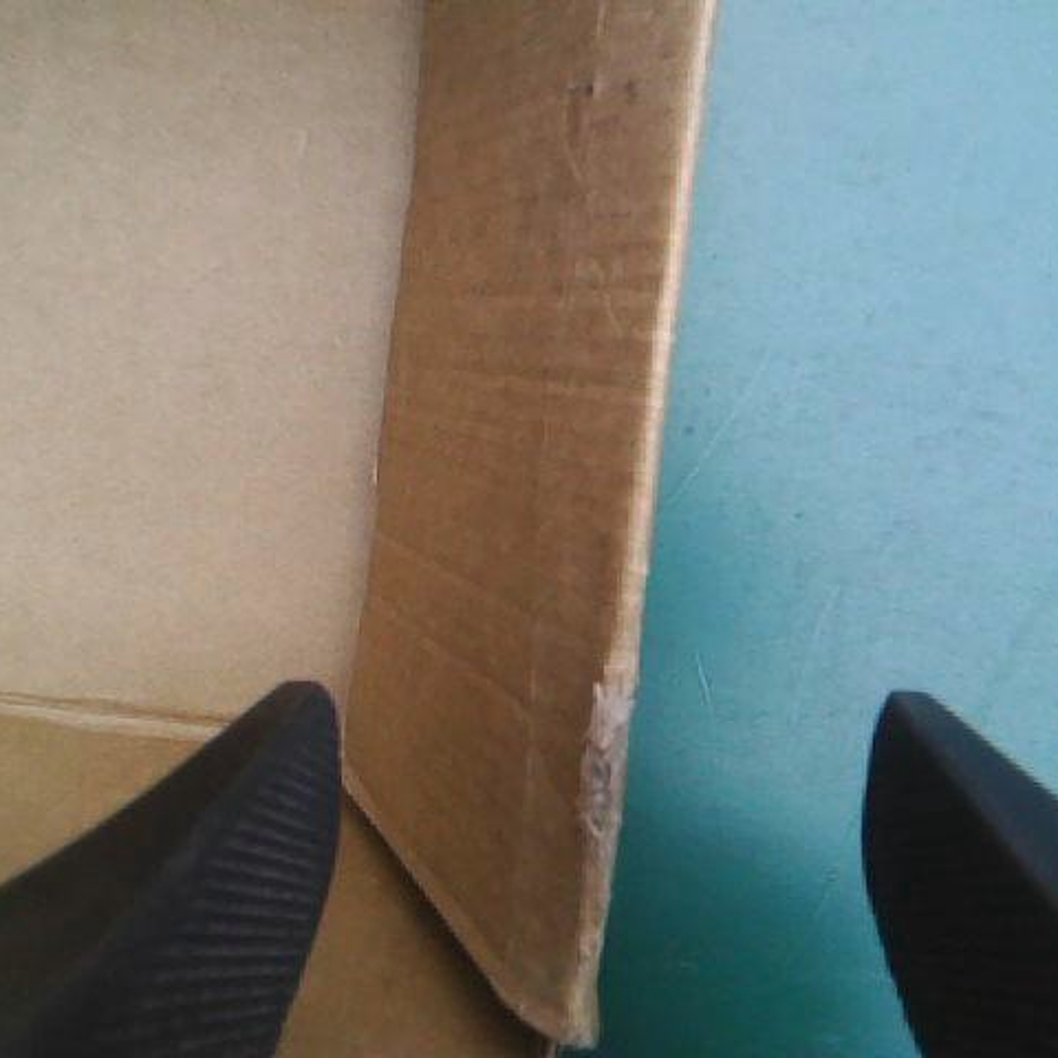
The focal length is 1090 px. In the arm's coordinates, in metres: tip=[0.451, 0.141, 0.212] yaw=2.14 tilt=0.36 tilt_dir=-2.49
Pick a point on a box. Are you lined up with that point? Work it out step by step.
Box: pixel (179, 214)
Going straight down, the gripper lands at: (610, 614)
Error right in the picture ≈ -0.097 m
Error up in the picture ≈ 0.087 m
Picture right, in the arm's axes = (cos(yaw), sin(yaw)) = (cos(2.14), sin(2.14)) = (-0.539, 0.842)
Picture up, in the arm's axes = (-sin(yaw), cos(yaw)) = (-0.842, -0.539)
Move = error right · picture right + error up · picture up = -0.097 · (-0.539, 0.842) + 0.087 · (-0.842, -0.539) = (-0.021, -0.129) m
Goal = tip + move = (0.451, 0.141) + (-0.021, -0.129) = (0.430, 0.012) m
Distance to move = √((-0.021)² + (-0.129)²) = 0.131 m
Lined up (within 0.02 m)? 0.131 ≥ 0.02, so no
